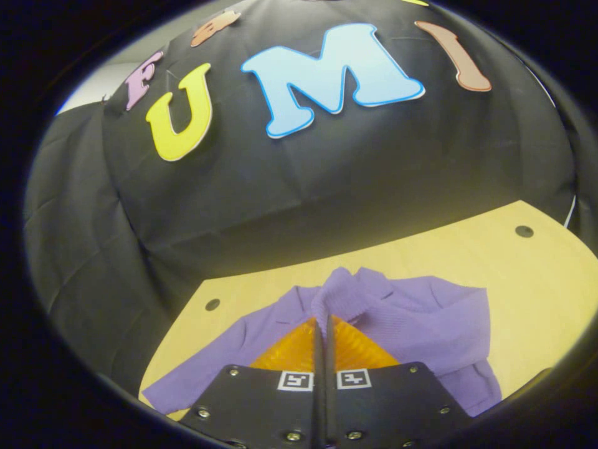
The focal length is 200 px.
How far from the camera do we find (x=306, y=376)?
5.9 cm

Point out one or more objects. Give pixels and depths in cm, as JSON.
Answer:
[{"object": "tan wooden table", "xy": [471, 255], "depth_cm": 28.9}, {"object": "purple knit collared garment", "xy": [420, 318], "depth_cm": 21.5}]

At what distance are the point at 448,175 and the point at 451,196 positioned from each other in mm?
59

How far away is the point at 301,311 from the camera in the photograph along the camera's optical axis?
335 mm

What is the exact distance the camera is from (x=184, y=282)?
693 millimetres

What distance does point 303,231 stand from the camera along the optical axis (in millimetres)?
483

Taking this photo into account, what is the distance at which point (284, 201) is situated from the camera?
17.89 inches

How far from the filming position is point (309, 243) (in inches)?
19.54

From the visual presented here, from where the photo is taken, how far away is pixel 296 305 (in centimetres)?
35.1

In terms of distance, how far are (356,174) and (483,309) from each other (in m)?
0.364

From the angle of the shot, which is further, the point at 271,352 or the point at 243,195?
the point at 243,195

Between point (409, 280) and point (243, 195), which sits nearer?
point (409, 280)

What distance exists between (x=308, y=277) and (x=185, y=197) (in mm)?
428

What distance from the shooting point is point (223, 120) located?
1.295 ft

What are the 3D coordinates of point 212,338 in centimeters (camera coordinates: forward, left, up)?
(34.2, 19.8, -27.7)

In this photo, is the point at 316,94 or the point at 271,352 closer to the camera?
the point at 271,352

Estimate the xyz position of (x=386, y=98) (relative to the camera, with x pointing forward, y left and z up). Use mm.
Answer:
(290, -160, 283)

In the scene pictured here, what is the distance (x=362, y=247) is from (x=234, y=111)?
0.488 metres
